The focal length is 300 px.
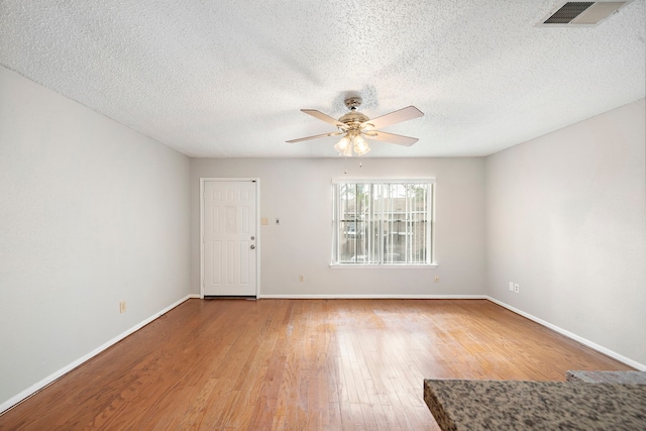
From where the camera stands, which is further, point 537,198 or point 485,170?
point 485,170

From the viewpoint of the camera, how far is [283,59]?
1.99m

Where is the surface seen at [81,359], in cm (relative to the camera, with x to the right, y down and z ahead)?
(-222, 133, 272)

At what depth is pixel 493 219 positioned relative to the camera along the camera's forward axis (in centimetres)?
480

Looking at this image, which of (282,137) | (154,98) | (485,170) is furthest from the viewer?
(485,170)

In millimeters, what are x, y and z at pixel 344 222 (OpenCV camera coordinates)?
(376, 122, 5125)

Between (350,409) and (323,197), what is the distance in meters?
3.40

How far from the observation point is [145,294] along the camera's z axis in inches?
148

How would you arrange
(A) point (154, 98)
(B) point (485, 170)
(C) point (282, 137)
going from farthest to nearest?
(B) point (485, 170) > (C) point (282, 137) > (A) point (154, 98)

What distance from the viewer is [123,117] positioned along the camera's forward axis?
10.2ft

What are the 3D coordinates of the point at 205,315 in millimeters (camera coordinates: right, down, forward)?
(-1641, 1395, 4129)

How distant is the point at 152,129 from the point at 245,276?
263 centimetres

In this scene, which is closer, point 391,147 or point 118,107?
point 118,107

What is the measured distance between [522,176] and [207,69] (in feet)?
13.7

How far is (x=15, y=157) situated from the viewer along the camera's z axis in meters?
2.16

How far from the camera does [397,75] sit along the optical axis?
2.21m

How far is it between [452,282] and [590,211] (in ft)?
7.58

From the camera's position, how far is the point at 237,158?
5.03 metres

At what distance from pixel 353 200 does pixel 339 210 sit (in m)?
0.31

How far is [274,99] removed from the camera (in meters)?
2.64

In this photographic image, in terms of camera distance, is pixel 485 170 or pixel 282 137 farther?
pixel 485 170

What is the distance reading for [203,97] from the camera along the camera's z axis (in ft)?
8.57

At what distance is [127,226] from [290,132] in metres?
2.18
